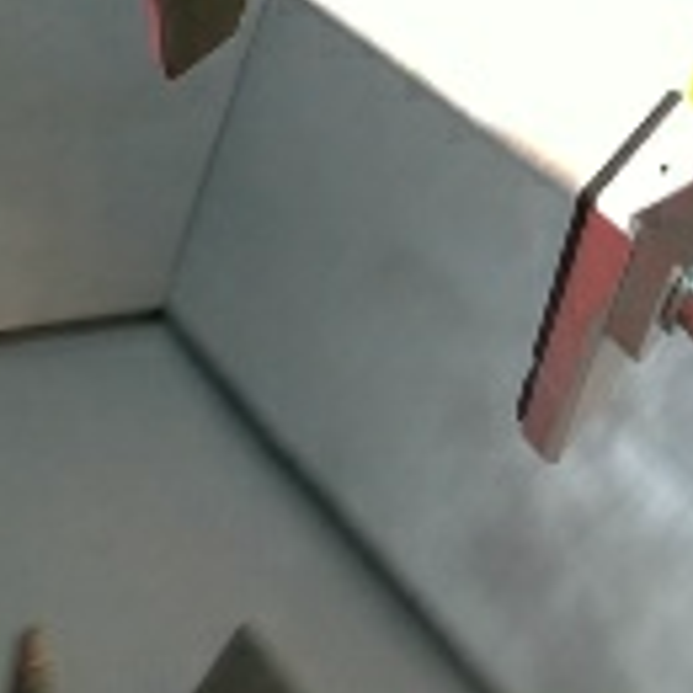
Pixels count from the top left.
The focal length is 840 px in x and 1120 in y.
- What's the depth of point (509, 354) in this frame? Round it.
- approx. 46 centimeters
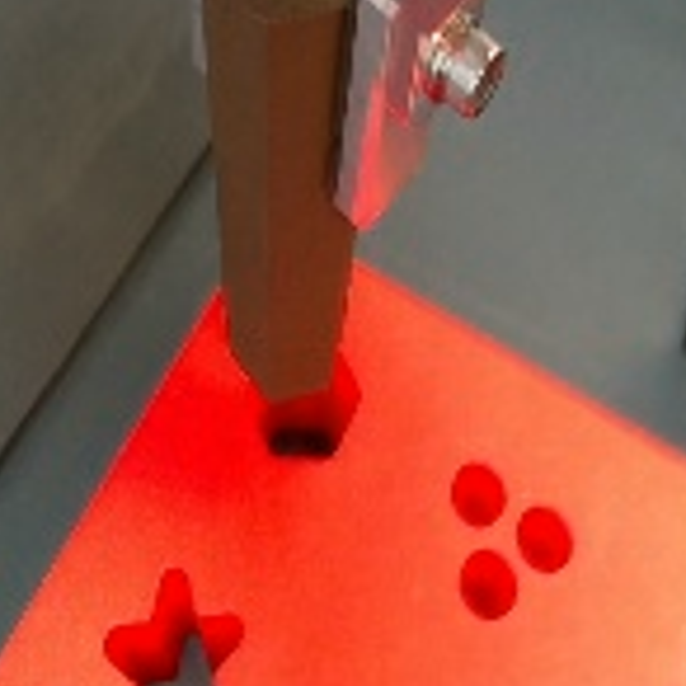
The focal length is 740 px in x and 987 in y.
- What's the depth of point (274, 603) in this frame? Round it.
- approx. 21 centimeters
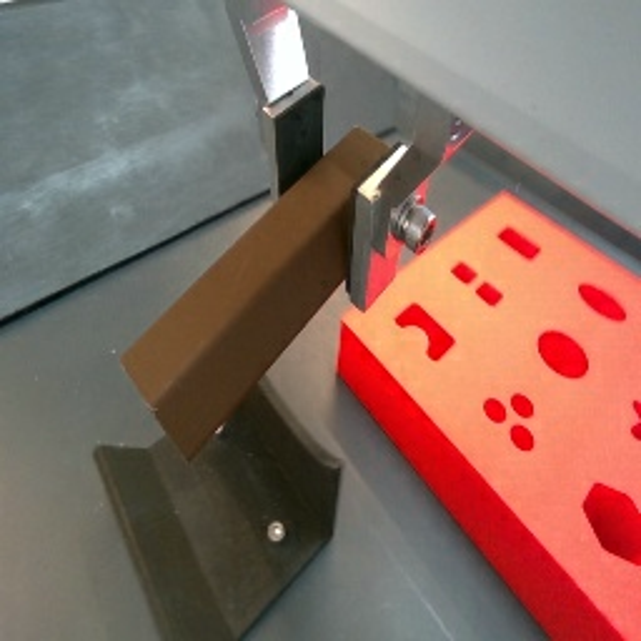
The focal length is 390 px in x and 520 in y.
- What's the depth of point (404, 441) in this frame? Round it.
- approx. 29 centimeters
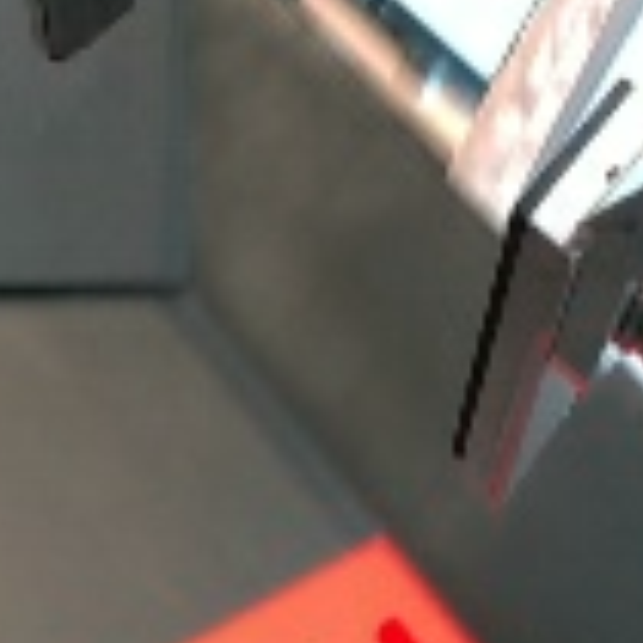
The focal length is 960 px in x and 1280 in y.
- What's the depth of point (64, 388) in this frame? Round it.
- approx. 47 centimeters
